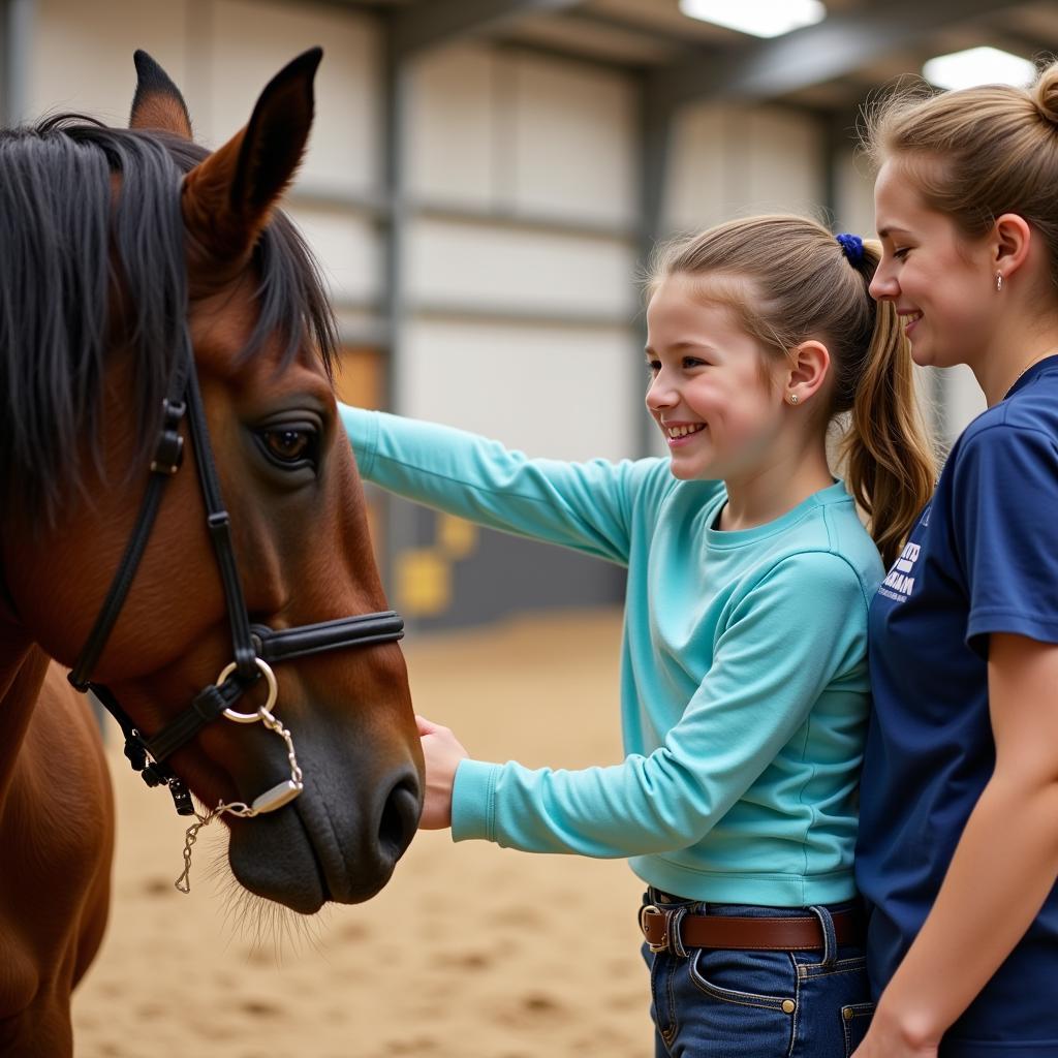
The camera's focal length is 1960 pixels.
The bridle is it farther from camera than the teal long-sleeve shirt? nope
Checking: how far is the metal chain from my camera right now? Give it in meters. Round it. 1.6
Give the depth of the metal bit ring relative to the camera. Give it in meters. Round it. 1.5
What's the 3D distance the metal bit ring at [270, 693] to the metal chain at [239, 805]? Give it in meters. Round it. 0.1
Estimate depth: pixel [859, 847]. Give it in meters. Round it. 1.7
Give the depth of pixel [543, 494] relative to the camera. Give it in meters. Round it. 2.0
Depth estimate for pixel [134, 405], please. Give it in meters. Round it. 1.5
